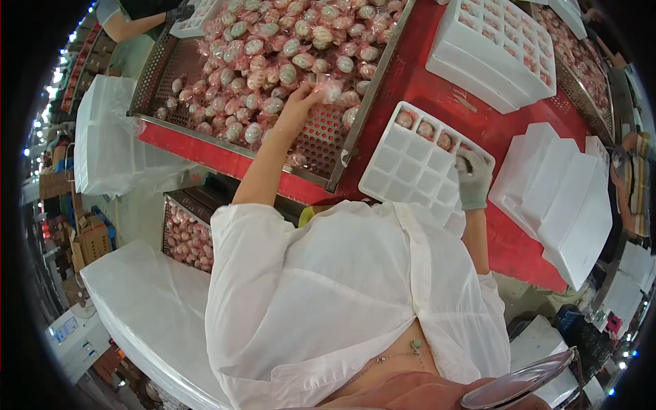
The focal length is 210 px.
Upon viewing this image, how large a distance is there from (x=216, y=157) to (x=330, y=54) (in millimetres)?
497

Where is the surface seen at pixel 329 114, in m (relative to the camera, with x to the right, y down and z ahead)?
(-0.041, -0.269, 0.559)

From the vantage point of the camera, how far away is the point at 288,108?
36.3 centimetres

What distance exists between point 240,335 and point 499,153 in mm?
759

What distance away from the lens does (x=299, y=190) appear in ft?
2.053

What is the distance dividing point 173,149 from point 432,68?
976 mm

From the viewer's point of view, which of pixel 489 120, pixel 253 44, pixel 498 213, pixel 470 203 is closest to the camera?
pixel 470 203

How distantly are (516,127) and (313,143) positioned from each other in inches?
25.65

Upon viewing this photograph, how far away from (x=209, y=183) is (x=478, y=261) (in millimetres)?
1548

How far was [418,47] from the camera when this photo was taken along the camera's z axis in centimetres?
48.8

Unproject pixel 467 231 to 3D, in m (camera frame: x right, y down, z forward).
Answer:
(0.252, 0.047, 0.377)

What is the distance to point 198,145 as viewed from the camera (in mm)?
610

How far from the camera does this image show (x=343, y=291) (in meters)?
0.195

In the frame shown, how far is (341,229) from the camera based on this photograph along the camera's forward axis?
0.250 metres

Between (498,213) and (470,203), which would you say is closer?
(470,203)

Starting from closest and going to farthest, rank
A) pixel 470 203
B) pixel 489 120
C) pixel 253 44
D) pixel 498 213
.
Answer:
pixel 470 203
pixel 253 44
pixel 489 120
pixel 498 213

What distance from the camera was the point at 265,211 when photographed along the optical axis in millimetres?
318

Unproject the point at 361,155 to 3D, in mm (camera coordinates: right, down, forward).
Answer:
(48, -149, 575)

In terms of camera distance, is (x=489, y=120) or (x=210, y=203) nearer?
(x=489, y=120)

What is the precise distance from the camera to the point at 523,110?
1.320 feet

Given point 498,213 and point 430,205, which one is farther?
point 498,213

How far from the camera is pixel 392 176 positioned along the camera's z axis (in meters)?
0.506

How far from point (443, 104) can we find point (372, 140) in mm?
254
